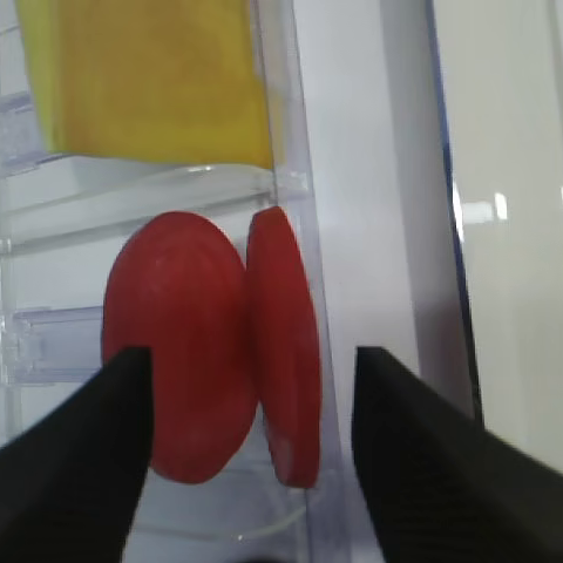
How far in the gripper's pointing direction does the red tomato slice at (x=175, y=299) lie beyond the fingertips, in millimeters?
60 mm.
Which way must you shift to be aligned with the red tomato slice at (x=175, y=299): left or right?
Left.
